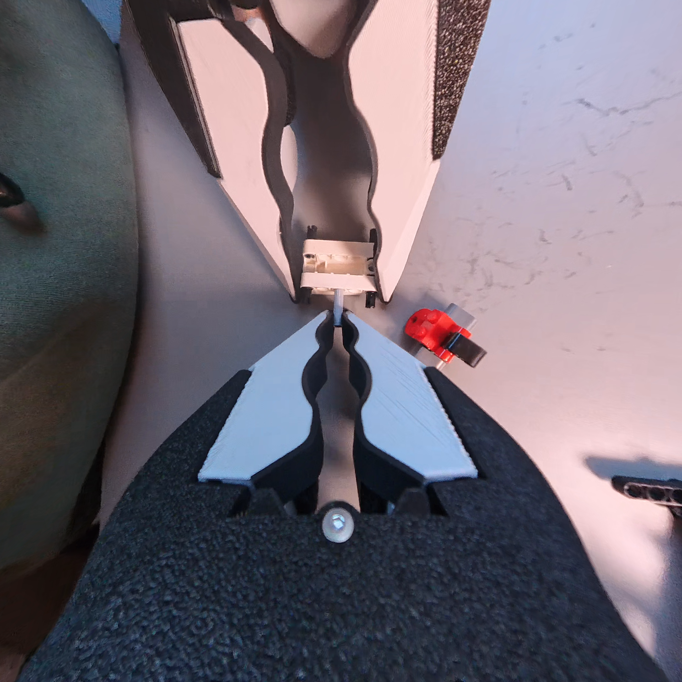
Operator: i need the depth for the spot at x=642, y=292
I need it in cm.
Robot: 13.1 centimeters
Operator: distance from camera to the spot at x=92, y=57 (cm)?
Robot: 16.3 centimeters
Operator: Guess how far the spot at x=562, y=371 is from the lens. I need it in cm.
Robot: 13.6 centimeters
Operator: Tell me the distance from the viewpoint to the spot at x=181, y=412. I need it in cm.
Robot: 17.1 centimeters
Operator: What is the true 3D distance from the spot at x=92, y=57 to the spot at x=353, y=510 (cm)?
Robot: 29.1 centimeters
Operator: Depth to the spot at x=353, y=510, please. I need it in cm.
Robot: 14.8 centimeters
